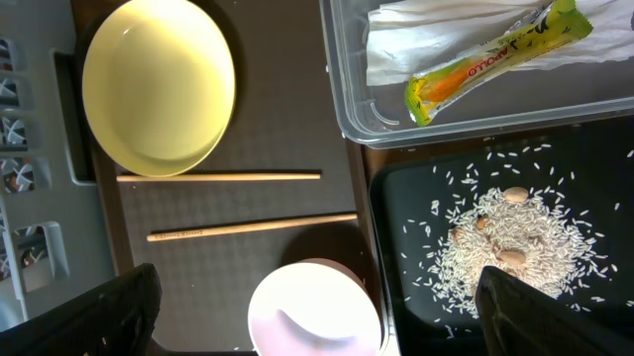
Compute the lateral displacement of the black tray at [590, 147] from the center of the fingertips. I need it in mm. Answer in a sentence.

Measured sideways from the fingers, the position of the black tray at [590, 147] is 225 mm to the right.

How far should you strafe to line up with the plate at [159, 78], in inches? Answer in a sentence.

Compared with the fingertips, the plate at [159, 78] sits off to the side by 6.6 in to the left.

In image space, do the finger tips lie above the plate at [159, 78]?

No.

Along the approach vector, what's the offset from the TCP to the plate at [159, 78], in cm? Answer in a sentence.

Along the gripper's pointing direction, the plate at [159, 78] lies ahead of the fingertips by 28.5 cm.

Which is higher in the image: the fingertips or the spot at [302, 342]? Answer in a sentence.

The fingertips are higher in the image.

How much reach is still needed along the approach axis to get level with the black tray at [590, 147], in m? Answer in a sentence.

Only counting the approach direction, the black tray at [590, 147] is forward of the fingertip plane by 0.177 m.

